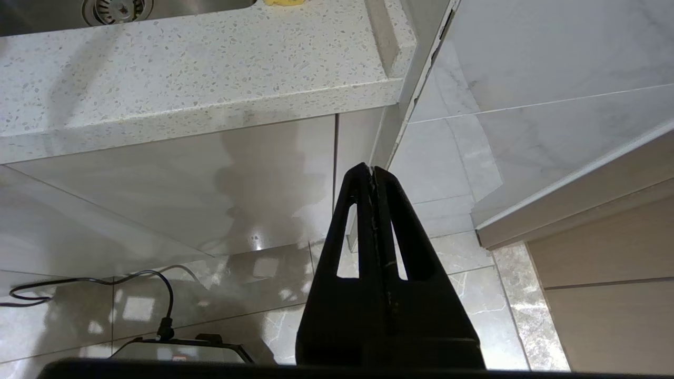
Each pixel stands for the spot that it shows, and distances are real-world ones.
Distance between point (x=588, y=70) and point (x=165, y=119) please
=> 14.7 inches
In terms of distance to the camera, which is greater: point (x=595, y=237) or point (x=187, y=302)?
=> point (x=187, y=302)
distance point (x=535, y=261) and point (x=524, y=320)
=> 7.1 inches
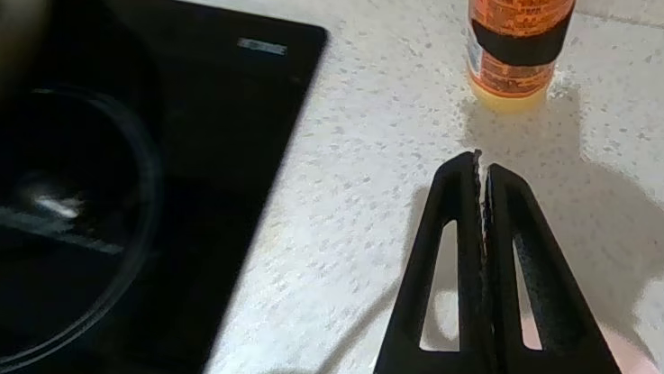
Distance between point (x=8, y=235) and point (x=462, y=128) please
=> 11.3 inches
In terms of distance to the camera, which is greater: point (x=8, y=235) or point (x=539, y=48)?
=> point (x=8, y=235)
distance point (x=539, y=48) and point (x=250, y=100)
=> 7.5 inches
